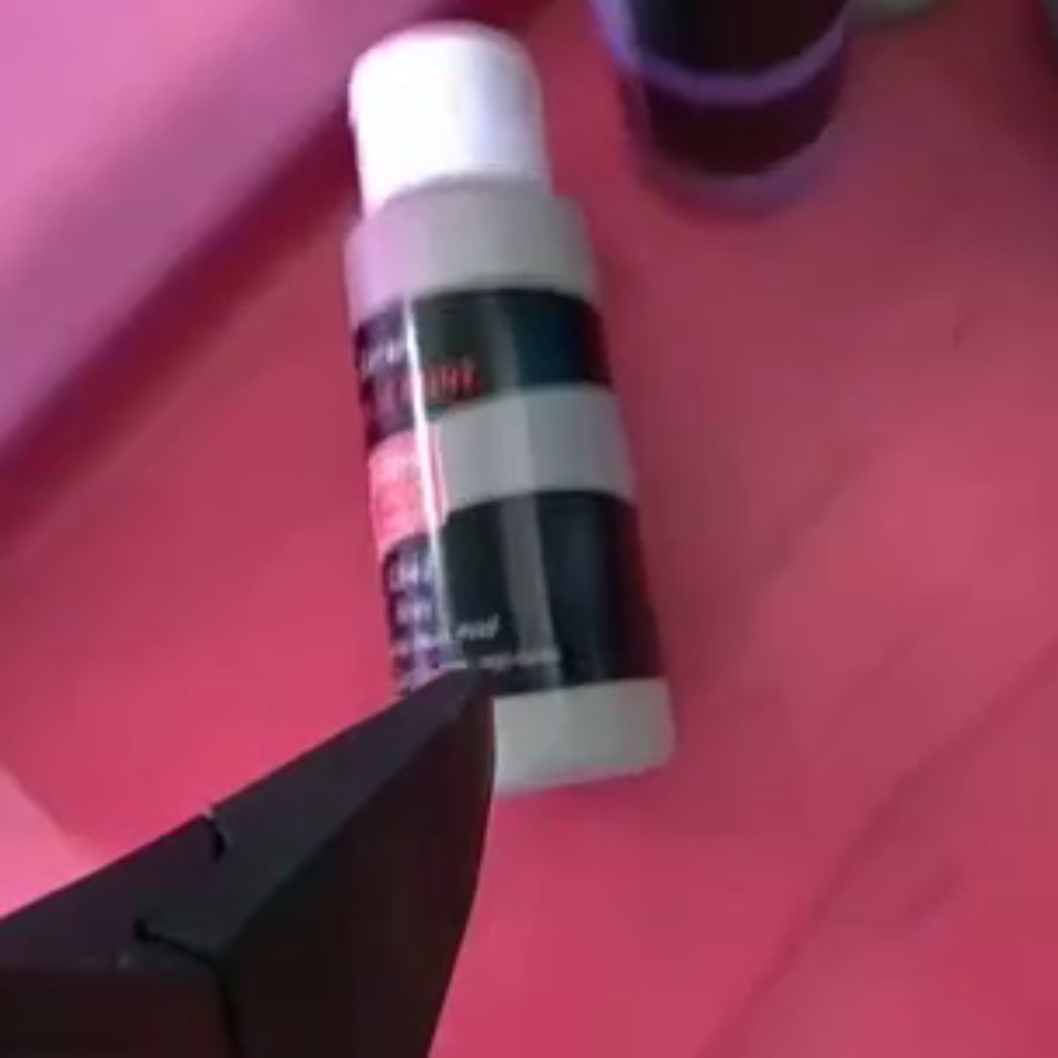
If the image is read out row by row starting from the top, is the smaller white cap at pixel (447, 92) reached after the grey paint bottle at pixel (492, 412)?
no
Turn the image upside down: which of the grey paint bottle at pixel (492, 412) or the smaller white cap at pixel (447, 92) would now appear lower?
the smaller white cap
